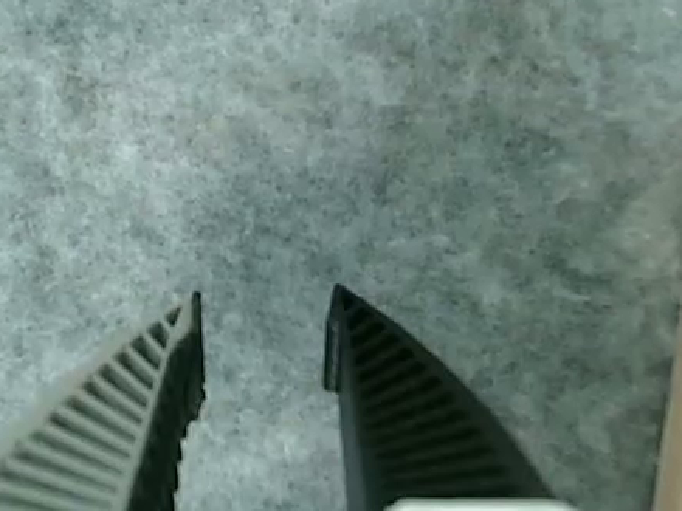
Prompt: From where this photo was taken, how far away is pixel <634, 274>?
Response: 13.8 cm

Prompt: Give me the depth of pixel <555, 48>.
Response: 13.2 cm

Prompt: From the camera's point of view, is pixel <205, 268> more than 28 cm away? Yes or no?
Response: no

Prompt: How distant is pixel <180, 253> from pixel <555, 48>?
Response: 7.9 cm

